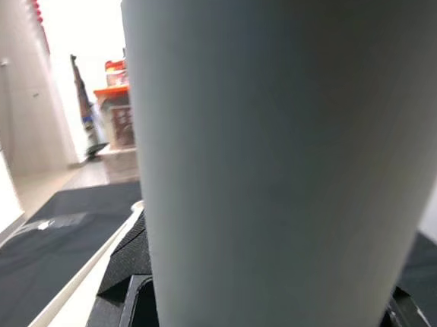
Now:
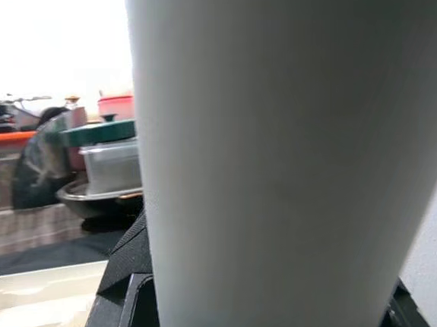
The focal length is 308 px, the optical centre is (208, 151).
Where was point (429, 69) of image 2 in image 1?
out of view
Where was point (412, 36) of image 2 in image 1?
out of view
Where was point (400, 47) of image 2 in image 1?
out of view
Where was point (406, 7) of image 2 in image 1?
out of view
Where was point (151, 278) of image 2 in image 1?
on the gripper
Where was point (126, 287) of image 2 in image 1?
on the gripper
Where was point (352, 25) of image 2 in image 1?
out of view
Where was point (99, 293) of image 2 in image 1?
on the gripper
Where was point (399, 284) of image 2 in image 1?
on the gripper
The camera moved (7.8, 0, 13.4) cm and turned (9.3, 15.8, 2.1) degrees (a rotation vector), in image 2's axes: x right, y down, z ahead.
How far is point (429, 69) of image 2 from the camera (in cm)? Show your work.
Match in image 1: out of view, so can't triangulate
Depth ~ 4.3 cm
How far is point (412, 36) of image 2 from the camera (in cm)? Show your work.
Match in image 1: out of view, so can't triangulate
Depth ~ 4.1 cm
